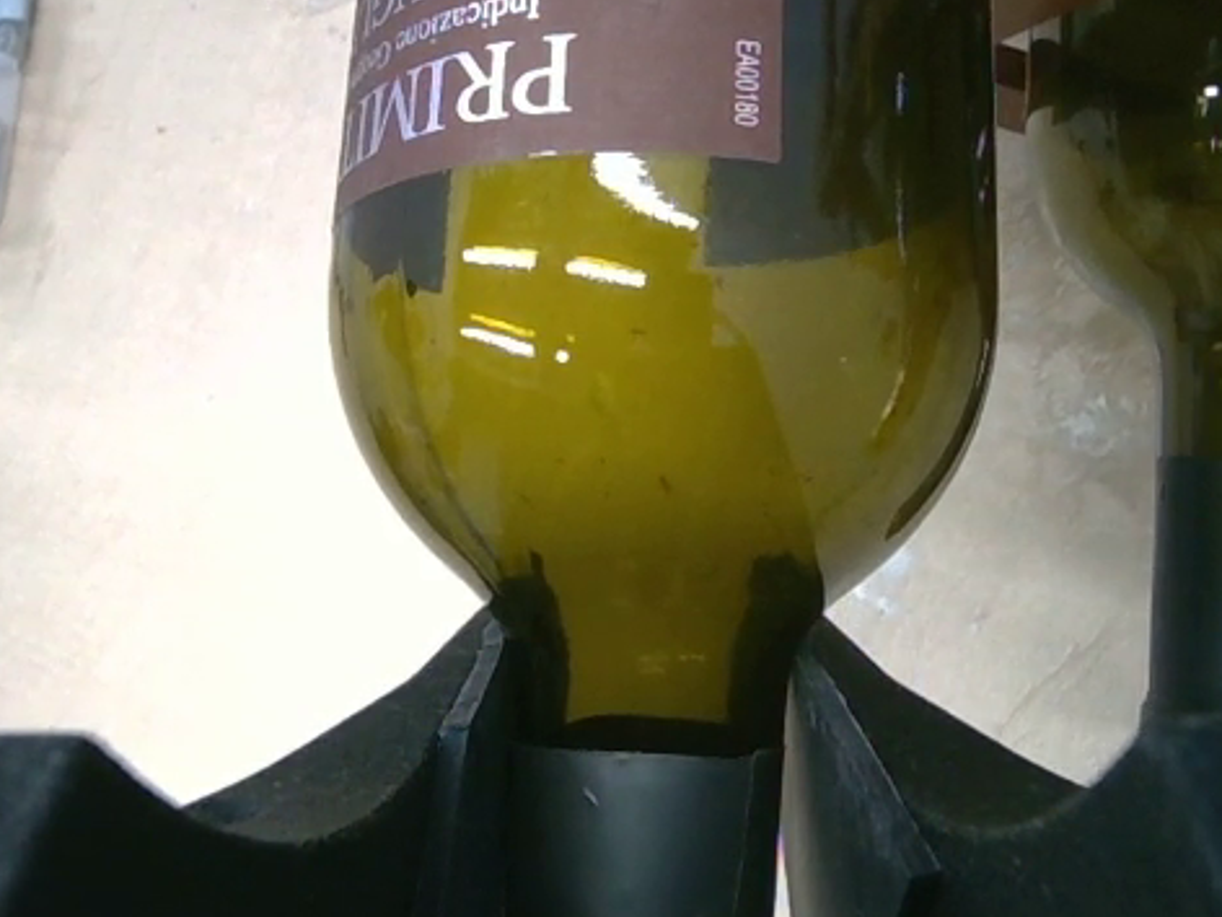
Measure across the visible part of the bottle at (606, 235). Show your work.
Actual span ≈ 6.5 cm
Opposite edges: (335, 235), (990, 235)
Span in the image = 990 - 335 = 655 px
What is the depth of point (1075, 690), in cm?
25.5
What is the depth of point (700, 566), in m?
0.102
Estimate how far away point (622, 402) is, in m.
0.097
